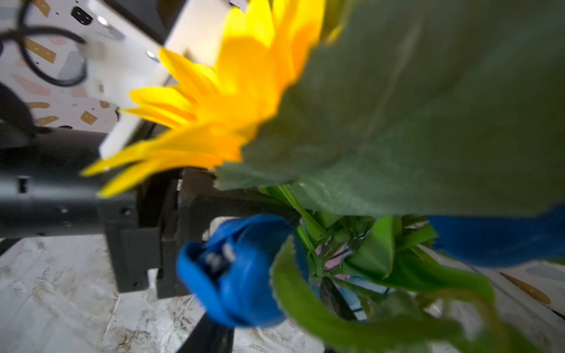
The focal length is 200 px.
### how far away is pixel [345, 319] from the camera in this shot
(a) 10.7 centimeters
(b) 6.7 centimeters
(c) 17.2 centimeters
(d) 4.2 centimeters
b

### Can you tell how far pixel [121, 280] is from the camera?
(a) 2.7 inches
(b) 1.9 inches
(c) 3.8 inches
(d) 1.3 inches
c

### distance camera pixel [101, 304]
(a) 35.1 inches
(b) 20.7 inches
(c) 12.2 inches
c

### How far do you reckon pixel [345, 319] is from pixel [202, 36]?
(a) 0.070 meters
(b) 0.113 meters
b

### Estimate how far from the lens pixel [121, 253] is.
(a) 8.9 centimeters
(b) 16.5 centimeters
a

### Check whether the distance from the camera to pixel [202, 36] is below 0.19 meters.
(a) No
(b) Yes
b

